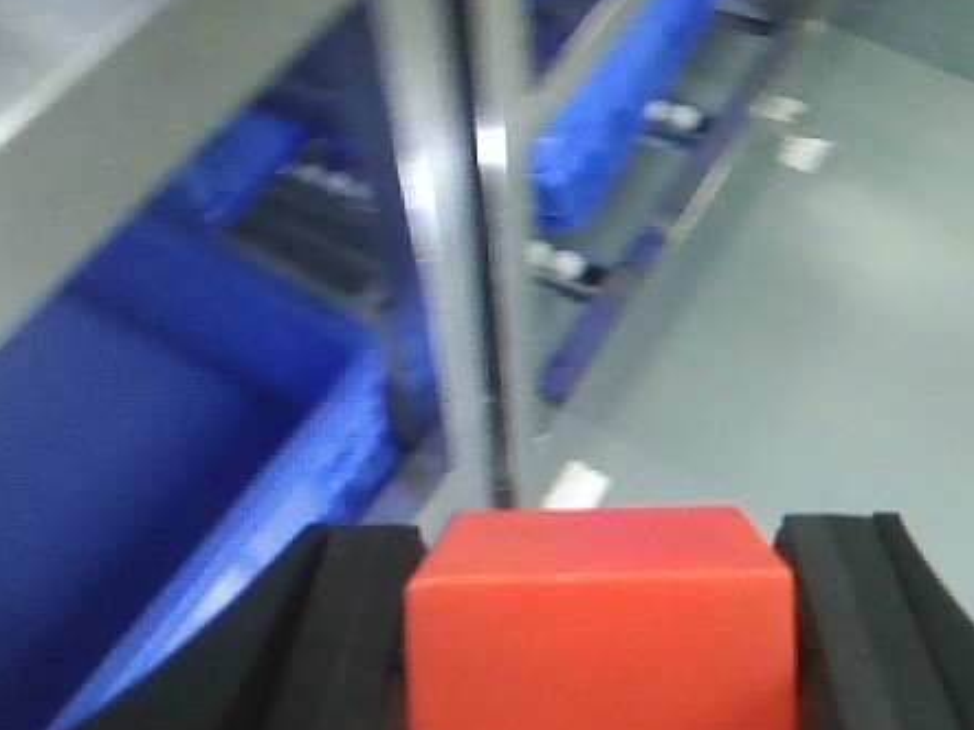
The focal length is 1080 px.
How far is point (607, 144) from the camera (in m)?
1.101
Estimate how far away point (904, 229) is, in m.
1.424
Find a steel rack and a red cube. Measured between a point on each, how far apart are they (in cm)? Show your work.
Steel rack: pixel (462, 170), depth ≈ 64.9 cm
Red cube: pixel (594, 700), depth ≈ 9.8 cm
Difference across the image ≈ 14.9 cm
Depth difference = 64.9 - 9.8 = 55.1 cm
Distance = sqrt(difference across the image^2 + depth difference^2) = sqrt(14.9^2 + 55.1^2) = 57.1 cm
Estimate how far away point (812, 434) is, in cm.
124.8
